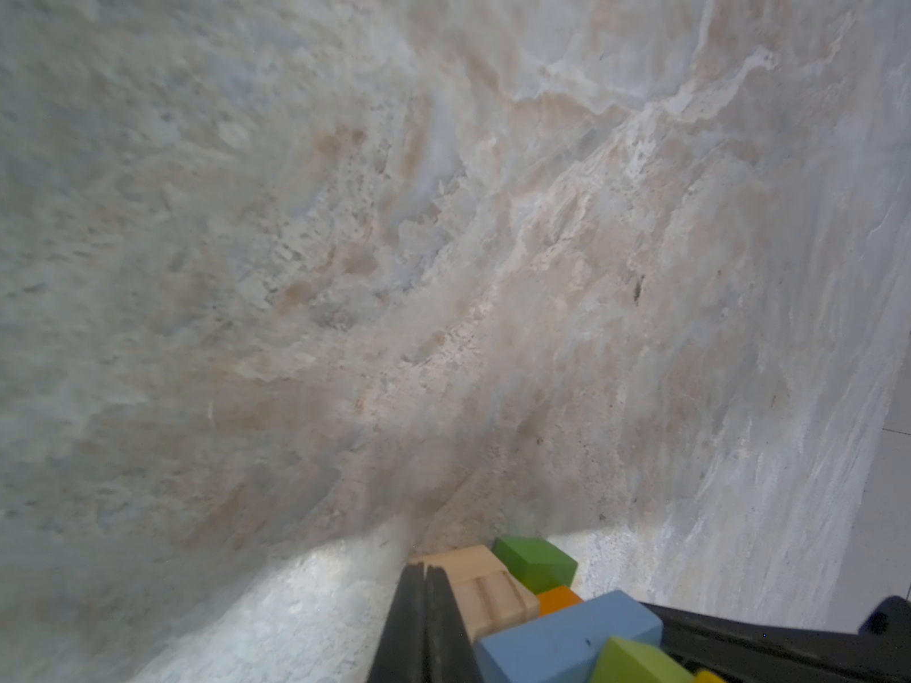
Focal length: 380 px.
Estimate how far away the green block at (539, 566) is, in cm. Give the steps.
Physical size ≈ 2.9 cm
Opposite edges: (498, 537), (567, 586)
Size in pixels = sqrt((567 - 498)^2 + (586 - 537)^2) = 85 px
Distance = focal length * physical size / size in pixels = 380 * 2.9 / 85 = 13.0 cm
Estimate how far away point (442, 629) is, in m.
0.071
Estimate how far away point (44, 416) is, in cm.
7.0
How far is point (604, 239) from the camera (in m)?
0.141
